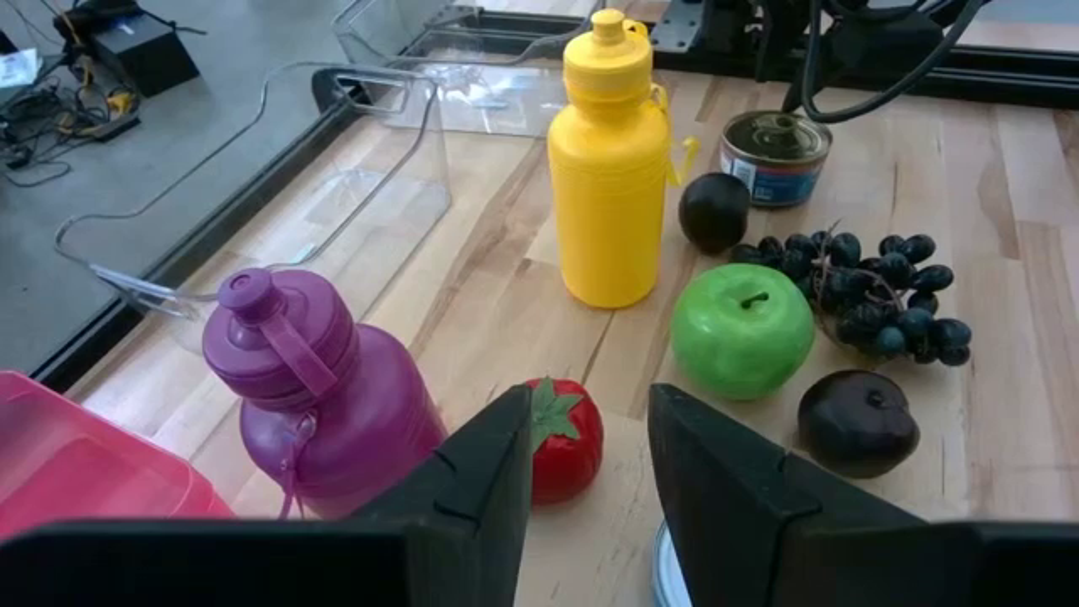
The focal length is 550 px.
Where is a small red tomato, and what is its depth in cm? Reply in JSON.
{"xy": [567, 424], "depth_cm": 27.9}
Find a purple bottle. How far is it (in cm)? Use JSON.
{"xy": [343, 427], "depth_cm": 19.6}
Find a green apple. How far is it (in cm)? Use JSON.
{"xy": [744, 331], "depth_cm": 29.7}
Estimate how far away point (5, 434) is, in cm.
36.7
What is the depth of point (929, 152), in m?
0.484
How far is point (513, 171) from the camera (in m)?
0.525
